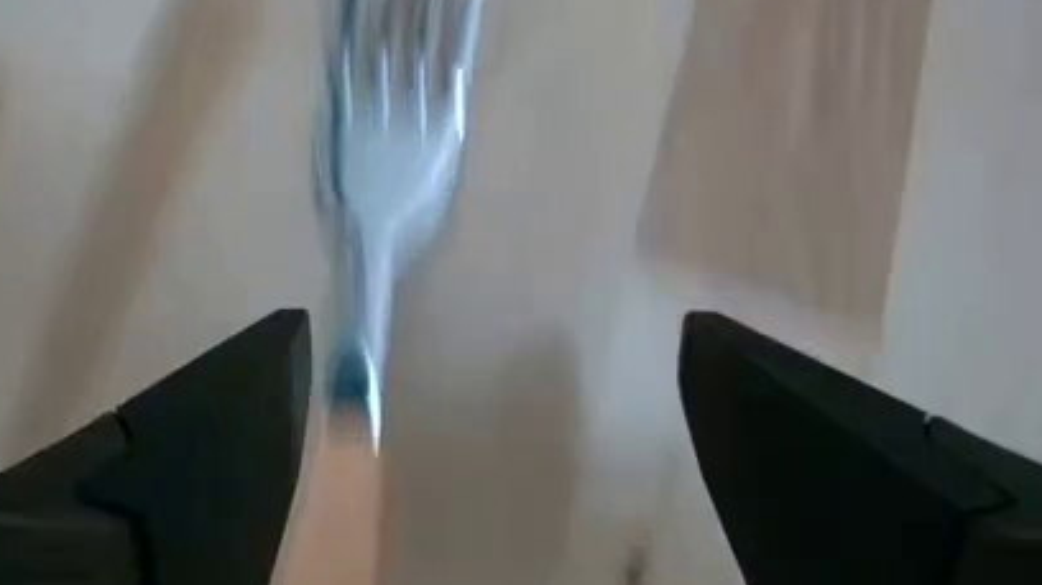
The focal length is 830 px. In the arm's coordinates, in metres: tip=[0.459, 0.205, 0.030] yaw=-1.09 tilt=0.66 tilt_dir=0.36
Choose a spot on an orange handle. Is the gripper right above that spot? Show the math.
Orange handle: pixel (335, 471)
Spot straight below the gripper: (472, 368)
Error right in the picture ≈ -0.022 m
Error up in the picture ≈ -0.016 m
Picture right, in the arm's axes = (cos(yaw), sin(yaw)) = (cos(-1.09), sin(-1.09)) = (0.462, -0.887)
Picture up, in the arm's axes = (-sin(yaw), cos(yaw)) = (0.887, 0.462)
Move = error right · picture right + error up · picture up = -0.022 · (0.462, -0.887) + (-0.016) · (0.887, 0.462) = (-0.024, 0.012) m
Target = tip + move = (0.459, 0.205) + (-0.024, 0.012) = (0.435, 0.217) m
Distance to move = √((-0.024)² + 0.012²) = 0.027 m
Lined up (within 0.02 m)? 0.027 ≥ 0.02, so no
